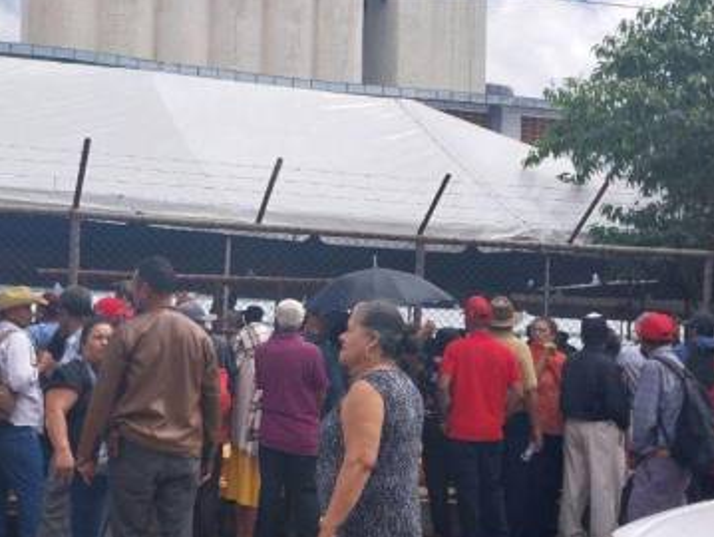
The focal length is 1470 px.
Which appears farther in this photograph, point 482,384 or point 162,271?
point 482,384

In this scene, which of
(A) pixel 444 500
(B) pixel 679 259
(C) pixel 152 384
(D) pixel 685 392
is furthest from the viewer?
(B) pixel 679 259

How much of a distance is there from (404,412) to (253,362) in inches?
167

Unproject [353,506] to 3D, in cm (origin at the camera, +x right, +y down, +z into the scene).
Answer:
(-2, 91, 559)

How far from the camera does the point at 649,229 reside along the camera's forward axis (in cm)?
1495

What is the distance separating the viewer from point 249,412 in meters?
9.99

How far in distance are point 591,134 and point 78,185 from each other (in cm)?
644

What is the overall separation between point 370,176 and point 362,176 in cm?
9

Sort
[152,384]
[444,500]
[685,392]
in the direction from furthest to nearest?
[444,500], [685,392], [152,384]

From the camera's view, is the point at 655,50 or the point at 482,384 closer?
the point at 482,384

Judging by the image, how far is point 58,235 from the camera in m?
13.8

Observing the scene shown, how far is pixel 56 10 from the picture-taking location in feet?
254

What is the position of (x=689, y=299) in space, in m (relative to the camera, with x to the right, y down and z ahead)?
(3.20, 0.30, 14.15)

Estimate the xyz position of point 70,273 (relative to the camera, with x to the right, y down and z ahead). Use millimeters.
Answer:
(-2020, 35, 10315)

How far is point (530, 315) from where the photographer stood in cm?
1519

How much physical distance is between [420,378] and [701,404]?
2.31m

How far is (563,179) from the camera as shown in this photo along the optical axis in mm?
15699

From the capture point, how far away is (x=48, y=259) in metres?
14.0

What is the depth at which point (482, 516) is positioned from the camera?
416 inches

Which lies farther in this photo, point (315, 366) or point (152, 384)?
point (315, 366)

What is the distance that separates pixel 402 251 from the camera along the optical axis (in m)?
14.8

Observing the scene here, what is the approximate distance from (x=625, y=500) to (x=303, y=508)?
2.32 metres

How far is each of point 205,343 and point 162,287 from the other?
0.35 m
